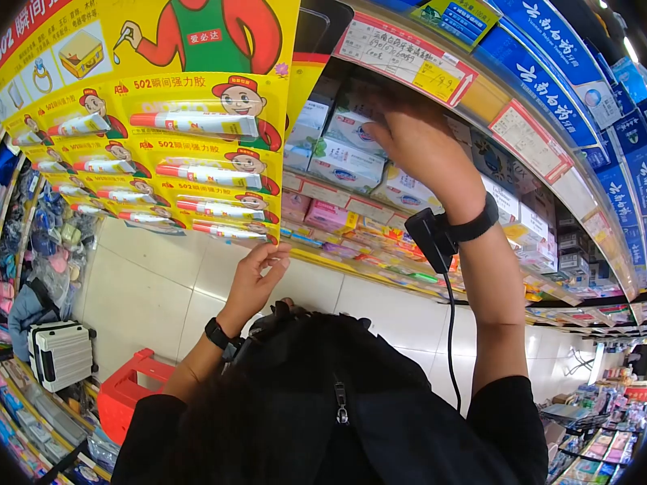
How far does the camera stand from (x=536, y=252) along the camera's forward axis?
34.5cm

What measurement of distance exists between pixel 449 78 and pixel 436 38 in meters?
0.031

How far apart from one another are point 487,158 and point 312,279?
1035 mm

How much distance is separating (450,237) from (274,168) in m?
0.183

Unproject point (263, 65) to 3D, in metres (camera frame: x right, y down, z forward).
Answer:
(-0.027, -0.081, 0.090)

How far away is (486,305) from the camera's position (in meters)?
0.245

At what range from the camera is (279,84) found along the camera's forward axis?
10.0 cm

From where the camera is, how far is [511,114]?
0.131m

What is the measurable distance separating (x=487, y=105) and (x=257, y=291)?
13.37 inches

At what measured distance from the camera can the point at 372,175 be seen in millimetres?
323

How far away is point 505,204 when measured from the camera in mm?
281

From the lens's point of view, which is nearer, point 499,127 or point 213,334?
point 499,127

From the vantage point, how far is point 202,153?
0.493ft

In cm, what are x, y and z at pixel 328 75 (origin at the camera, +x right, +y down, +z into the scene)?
(0.6, -21.0, 26.3)

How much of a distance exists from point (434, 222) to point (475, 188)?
0.062 m

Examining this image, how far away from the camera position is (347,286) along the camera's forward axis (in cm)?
132.5

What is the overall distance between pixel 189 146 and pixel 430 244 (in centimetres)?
24.1

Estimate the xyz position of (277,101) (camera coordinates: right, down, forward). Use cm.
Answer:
(-2.4, -7.2, 11.1)

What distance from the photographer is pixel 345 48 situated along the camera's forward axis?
0.423 ft
